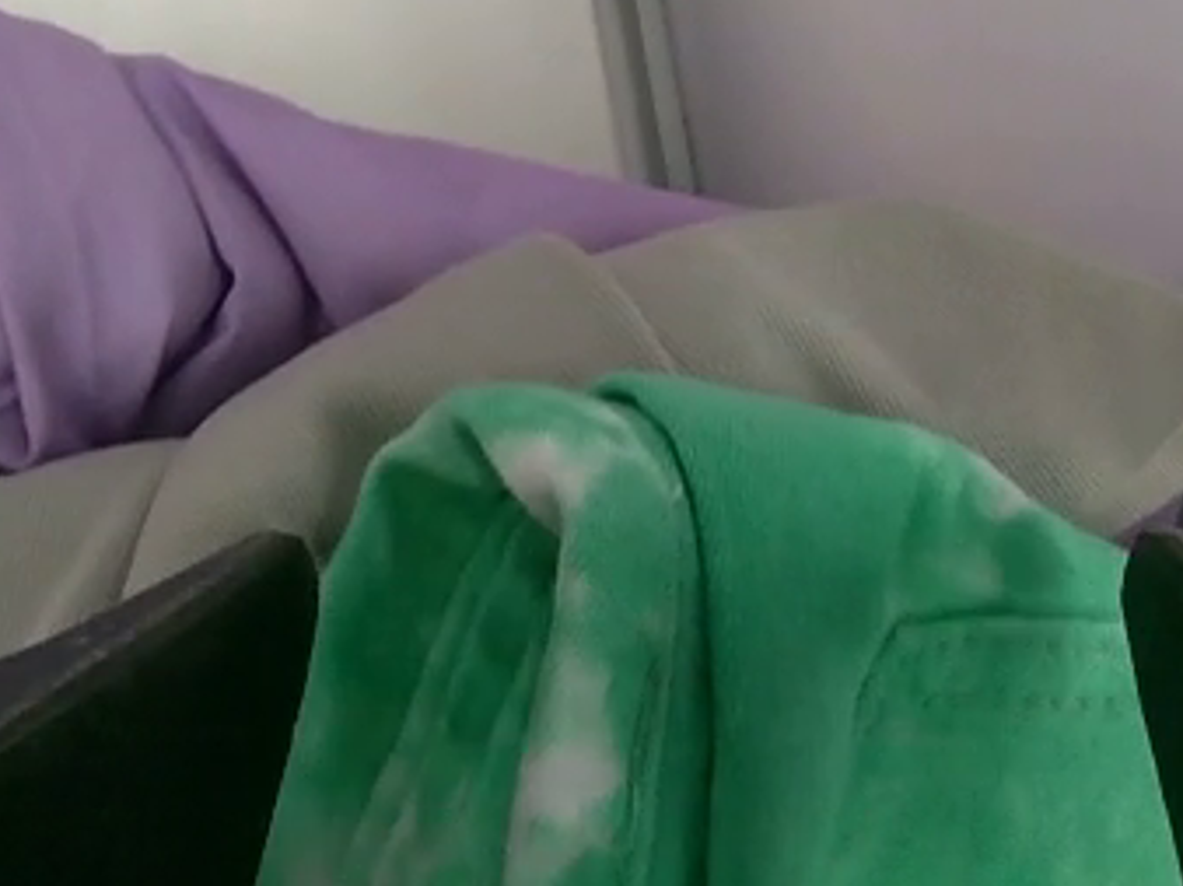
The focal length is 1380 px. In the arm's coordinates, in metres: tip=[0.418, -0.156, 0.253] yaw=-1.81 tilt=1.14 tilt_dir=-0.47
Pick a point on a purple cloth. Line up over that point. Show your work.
Purple cloth: pixel (26, 246)
Going straight down, the gripper lands at: (718, 558)
Gap right in the image: about -0.071 m
Gap up in the image: about 0.042 m
Image right, in the arm's axes = (cos(yaw), sin(yaw)) = (cos(-1.81), sin(-1.81)) = (-0.237, -0.972)
Image up, in the arm's axes = (-sin(yaw), cos(yaw)) = (0.972, -0.237)
Move = gap right * image right + gap up * image up = -0.071 * (-0.237, -0.972) + 0.042 * (0.972, -0.237) = (0.058, 0.059) m
Target = tip + move = (0.418, -0.156) + (0.058, 0.059) = (0.476, -0.097) m
Length of the move = sqrt(0.058^2 + 0.059^2) = 0.083 m
Lined up before moving (within 0.02 m)? 0.083 >= 0.02, so no
